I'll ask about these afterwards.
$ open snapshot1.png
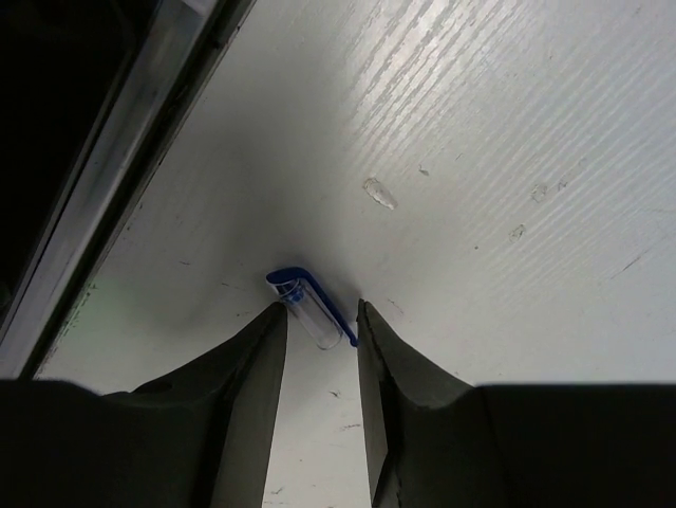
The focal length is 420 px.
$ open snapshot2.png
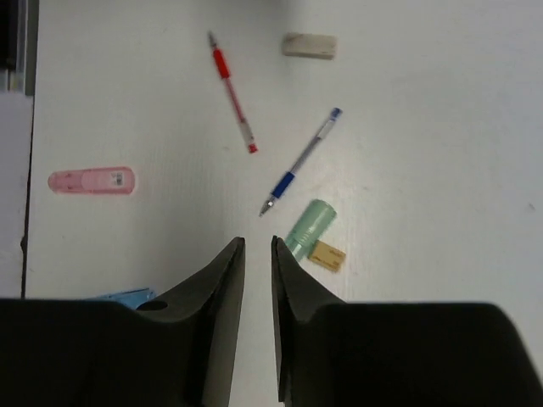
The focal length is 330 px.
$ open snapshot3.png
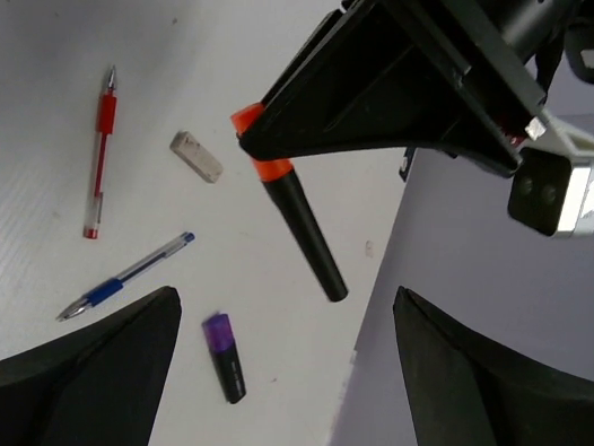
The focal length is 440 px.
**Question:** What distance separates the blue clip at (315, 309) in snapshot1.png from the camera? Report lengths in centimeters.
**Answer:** 14.5

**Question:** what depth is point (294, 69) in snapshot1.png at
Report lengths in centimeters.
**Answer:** 10.4

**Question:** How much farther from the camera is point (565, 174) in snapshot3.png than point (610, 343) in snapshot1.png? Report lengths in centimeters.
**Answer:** 3.2

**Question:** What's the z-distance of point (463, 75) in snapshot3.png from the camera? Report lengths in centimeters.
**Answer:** 17.9

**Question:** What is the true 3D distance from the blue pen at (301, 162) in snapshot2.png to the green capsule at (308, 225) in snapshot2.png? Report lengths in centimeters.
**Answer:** 6.7

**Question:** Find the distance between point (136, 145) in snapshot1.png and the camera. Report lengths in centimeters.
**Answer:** 11.0

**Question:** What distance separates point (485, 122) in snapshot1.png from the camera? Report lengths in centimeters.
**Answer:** 11.6

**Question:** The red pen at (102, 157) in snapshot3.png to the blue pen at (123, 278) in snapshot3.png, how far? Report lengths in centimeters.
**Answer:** 10.0

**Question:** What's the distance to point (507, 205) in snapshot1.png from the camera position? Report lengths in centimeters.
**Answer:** 13.3

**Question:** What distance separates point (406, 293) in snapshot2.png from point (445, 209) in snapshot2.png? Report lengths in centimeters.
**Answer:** 9.8

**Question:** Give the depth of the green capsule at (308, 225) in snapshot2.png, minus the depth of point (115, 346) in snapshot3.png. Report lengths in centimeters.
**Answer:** 23.6

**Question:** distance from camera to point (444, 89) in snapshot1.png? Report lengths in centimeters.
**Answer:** 11.0

